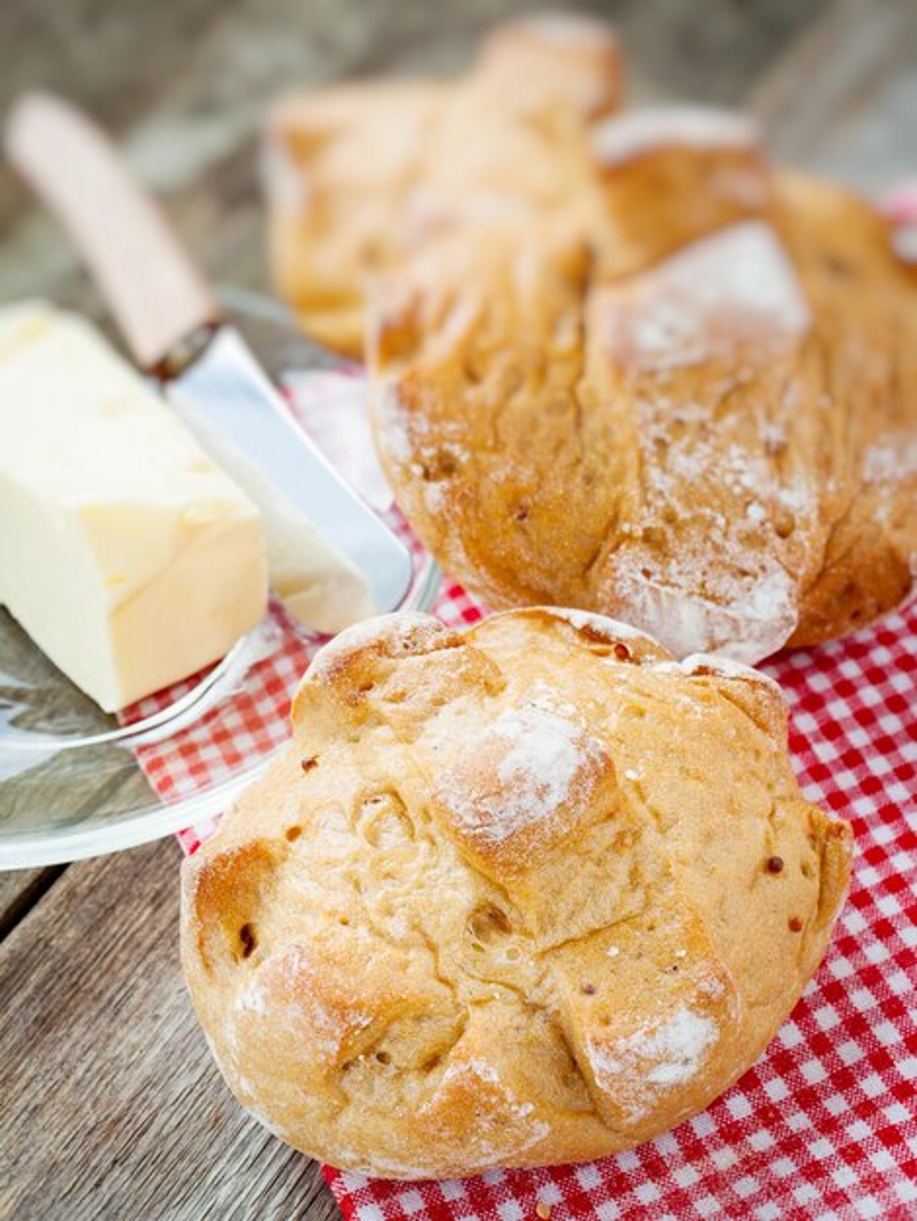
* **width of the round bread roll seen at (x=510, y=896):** 11.8cm
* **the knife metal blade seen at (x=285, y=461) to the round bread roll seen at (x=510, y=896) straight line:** 14.8cm
